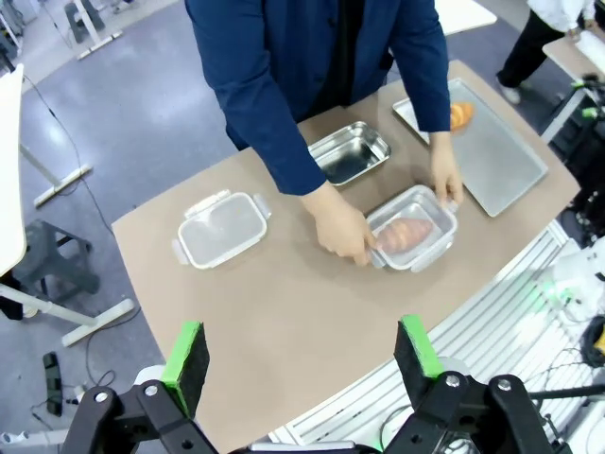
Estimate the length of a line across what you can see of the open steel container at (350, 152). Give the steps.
Actual size ≈ 11.9 cm
Edge pixels: (338, 130), (363, 173)
Size in pixels = √((363 − 338)² + (173 − 130)²) = 50 px
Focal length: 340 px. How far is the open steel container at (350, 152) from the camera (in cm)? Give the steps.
Depth = focal length × actual size / size in pixels = 340 × 11.9 / 50 = 80.9 cm
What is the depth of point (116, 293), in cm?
160.2
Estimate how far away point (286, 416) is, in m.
0.602
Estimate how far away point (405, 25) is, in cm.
61.0
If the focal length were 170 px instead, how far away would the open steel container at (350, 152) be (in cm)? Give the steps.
Depth = focal length × actual size / size in pixels = 170 × 11.9 / 50 = 40.5 cm
